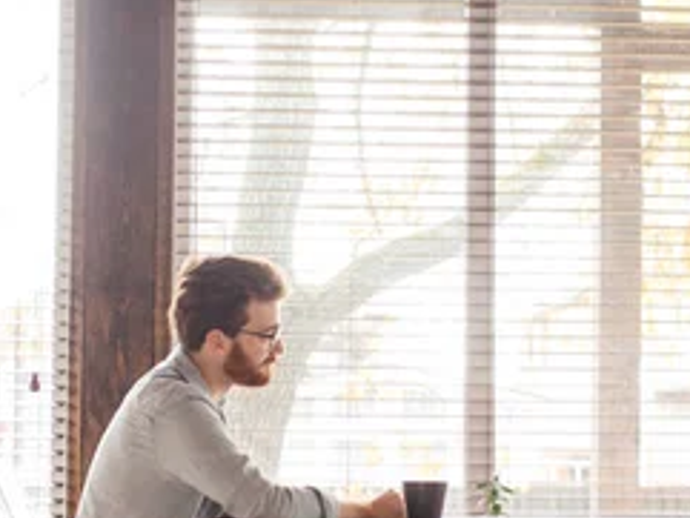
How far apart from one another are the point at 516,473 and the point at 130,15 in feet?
5.24

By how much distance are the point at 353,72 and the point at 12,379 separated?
4.03 feet

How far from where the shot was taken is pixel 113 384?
3979 mm

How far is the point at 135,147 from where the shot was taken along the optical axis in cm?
404

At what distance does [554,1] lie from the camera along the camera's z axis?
164 inches

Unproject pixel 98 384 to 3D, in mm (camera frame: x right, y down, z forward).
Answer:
(-648, 332, 3977)

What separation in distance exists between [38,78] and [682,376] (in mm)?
1919

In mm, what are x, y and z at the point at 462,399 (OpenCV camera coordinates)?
(314, 376, 4042)

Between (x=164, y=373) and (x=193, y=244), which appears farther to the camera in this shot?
(x=193, y=244)

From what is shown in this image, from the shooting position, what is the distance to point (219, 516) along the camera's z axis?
10.3 ft

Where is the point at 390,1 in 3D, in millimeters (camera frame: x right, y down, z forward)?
(124, -693, 4142)

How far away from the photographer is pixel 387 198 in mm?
4092

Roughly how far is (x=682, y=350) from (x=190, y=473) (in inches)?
70.0

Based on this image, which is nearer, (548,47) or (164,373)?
(164,373)

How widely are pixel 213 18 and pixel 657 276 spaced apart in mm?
1383

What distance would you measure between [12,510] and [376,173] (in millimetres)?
1572

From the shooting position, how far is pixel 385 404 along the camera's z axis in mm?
4030

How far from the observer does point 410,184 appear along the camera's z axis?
411 cm

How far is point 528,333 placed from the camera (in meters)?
4.07

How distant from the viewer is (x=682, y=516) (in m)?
4.01
